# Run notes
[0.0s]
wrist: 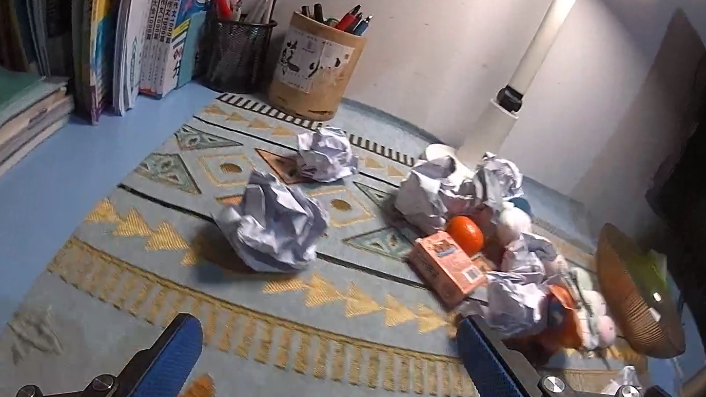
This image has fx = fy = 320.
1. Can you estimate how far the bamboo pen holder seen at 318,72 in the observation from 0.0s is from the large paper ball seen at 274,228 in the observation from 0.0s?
Roughly 23.8 cm in a straight line.
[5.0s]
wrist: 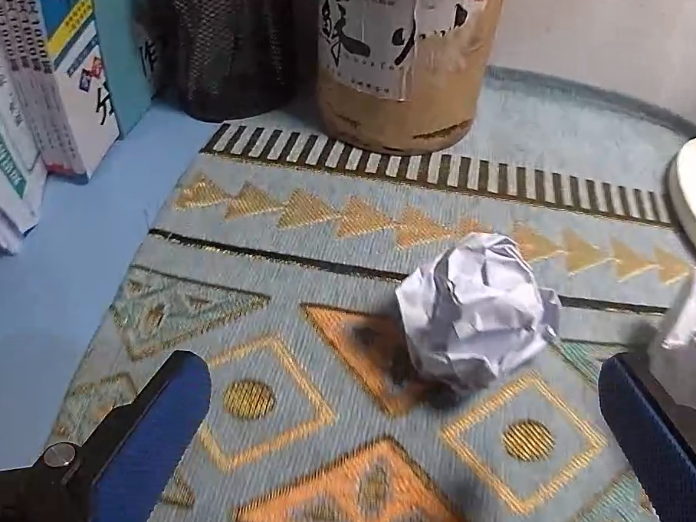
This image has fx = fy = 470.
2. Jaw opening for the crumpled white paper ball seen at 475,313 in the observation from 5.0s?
The crumpled white paper ball seen at 475,313 in the observation from 5.0s: about 4.9 cm.
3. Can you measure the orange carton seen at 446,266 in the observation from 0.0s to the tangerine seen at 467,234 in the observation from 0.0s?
The distance is about 4.7 cm.
